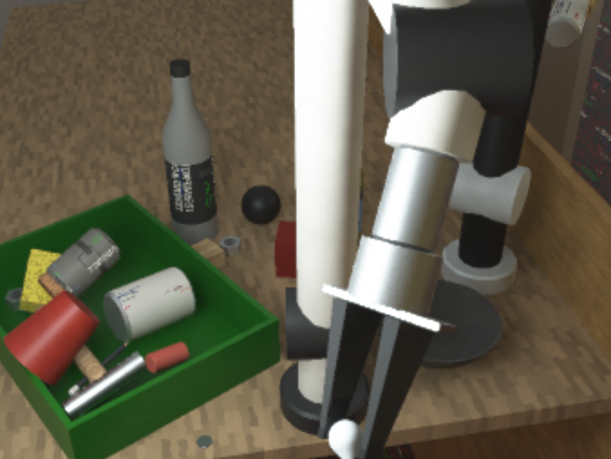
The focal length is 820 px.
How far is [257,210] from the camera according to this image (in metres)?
1.332

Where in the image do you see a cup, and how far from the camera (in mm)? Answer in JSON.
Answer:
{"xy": [53, 337], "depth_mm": 983}

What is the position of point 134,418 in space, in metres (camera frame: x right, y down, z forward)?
(-0.204, 0.225, 0.968)

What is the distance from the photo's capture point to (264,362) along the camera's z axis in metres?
1.083

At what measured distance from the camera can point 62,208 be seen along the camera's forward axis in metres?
1.419

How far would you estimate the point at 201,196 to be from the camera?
4.199 feet

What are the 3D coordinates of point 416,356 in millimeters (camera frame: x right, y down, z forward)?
(80, 92, 602)

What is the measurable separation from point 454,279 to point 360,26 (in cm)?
60.0

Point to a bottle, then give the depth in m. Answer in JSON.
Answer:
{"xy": [188, 163], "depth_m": 1.241}

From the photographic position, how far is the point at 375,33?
6.495 ft

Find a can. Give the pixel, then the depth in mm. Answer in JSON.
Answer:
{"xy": [149, 304], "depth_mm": 1091}

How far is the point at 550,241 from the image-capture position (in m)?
1.233

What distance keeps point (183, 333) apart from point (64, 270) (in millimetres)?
188

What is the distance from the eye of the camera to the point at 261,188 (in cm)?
134.3

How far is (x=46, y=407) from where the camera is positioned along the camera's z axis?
0.960 metres

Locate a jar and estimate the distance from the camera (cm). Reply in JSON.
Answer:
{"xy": [80, 264], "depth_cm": 110.7}
